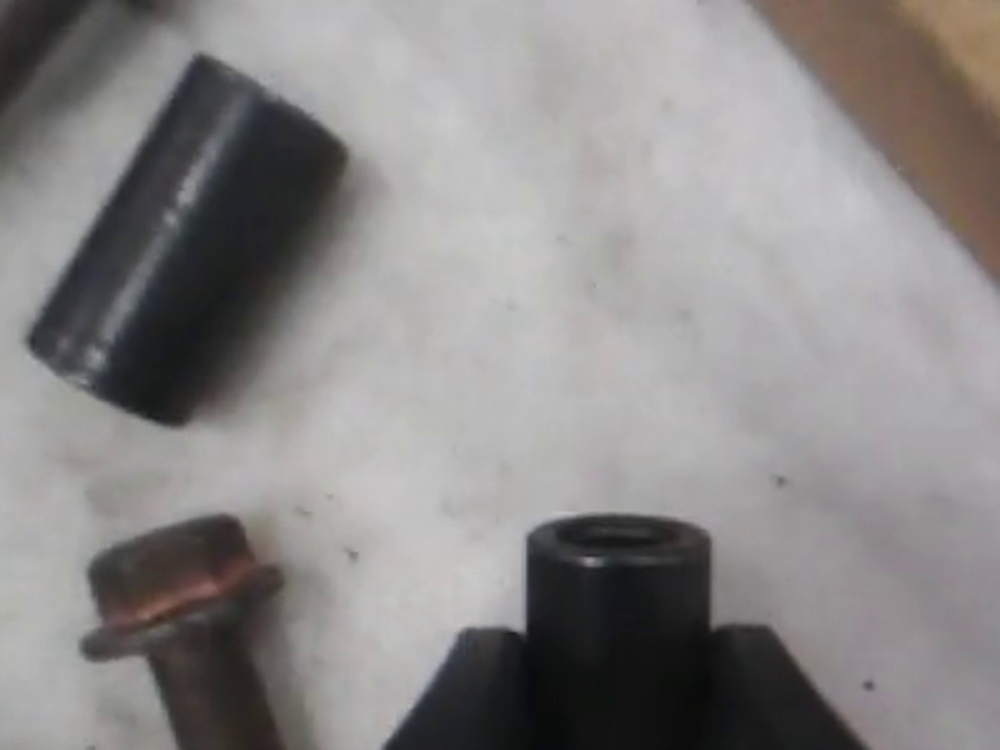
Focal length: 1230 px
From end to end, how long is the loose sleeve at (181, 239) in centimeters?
3.3 centimetres

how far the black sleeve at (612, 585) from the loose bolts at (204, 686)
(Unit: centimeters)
4.4 centimetres

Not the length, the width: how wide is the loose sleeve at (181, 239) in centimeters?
1.6 centimetres

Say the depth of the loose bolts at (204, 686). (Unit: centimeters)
11.9 centimetres

